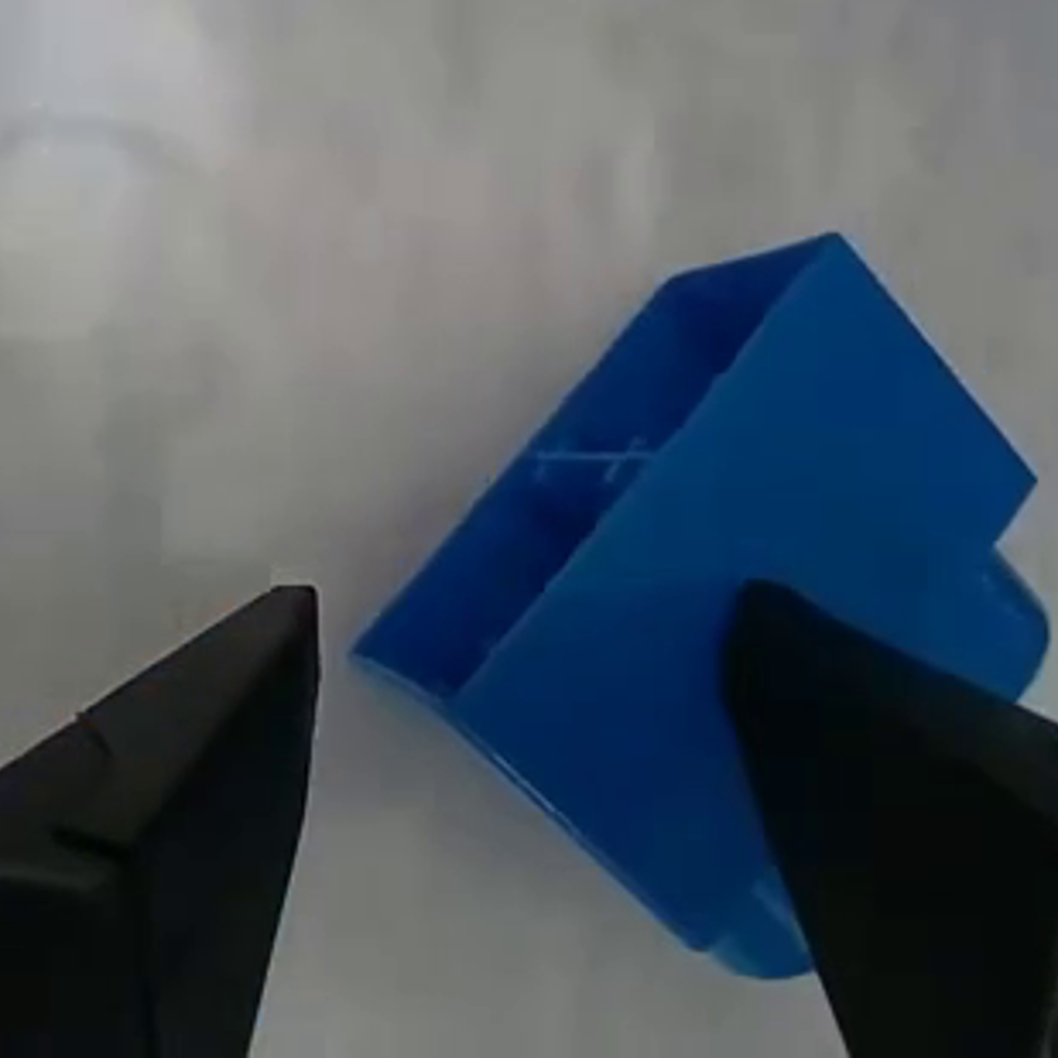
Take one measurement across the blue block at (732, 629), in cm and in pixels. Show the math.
True size ≈ 6.0 cm
Edge pixels: (565, 826), (951, 372)
Apparent size = √((951 − 565)² + (826 − 372)²) = 596 px
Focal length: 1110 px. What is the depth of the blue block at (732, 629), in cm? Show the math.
Depth = focal length × true size ÷ apparent size = 1110 × 6.0 ÷ 596 = 11.2 cm
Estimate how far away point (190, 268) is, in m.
0.116
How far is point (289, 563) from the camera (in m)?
0.121
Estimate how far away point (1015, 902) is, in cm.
6.2
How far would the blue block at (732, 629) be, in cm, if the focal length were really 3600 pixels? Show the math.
Depth = focal length × true size ÷ apparent size = 3600 × 6.0 ÷ 596 = 36.2 cm
